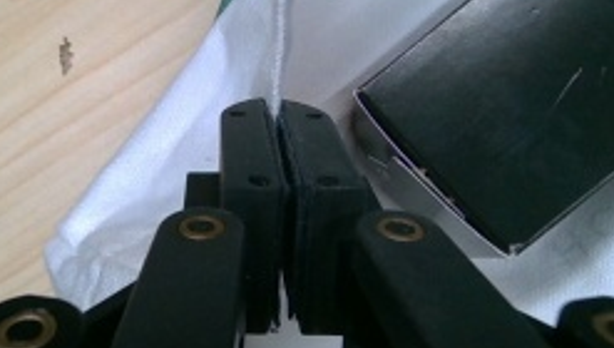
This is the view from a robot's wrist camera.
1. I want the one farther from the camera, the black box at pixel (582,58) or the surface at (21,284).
The surface at (21,284)
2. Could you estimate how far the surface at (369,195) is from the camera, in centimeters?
Approximately 8.8 cm
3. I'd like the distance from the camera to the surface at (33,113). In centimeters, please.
Approximately 20.1 cm
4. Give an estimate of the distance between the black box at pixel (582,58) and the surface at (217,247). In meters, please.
Approximately 0.094 m
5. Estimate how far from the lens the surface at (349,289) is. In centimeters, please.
Approximately 8.3 cm
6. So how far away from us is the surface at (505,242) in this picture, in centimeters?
Approximately 11.9 cm
